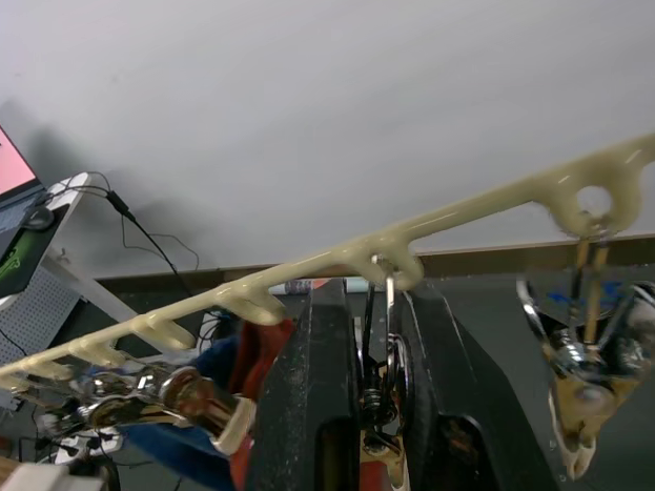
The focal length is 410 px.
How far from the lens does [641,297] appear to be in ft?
0.314

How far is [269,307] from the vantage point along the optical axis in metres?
0.097

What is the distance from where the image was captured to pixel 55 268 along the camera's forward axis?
937 millimetres

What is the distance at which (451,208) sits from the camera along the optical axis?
8.1 centimetres

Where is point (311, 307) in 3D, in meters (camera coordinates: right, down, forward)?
(-0.003, 0.012, 0.079)

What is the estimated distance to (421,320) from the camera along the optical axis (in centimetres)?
7.4

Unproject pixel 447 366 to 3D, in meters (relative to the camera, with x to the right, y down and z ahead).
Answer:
(0.019, 0.019, 0.064)

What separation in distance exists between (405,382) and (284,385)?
0.022 metres

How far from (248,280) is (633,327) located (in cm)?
9.3

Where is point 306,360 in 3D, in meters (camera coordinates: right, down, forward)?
(-0.003, 0.019, 0.067)

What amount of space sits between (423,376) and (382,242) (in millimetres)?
29

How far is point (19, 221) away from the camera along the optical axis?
0.945 m

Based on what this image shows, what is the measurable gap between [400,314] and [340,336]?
0.016 meters

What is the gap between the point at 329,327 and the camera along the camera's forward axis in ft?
0.241

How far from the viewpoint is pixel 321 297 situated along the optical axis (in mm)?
81

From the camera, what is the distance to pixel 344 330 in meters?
0.072
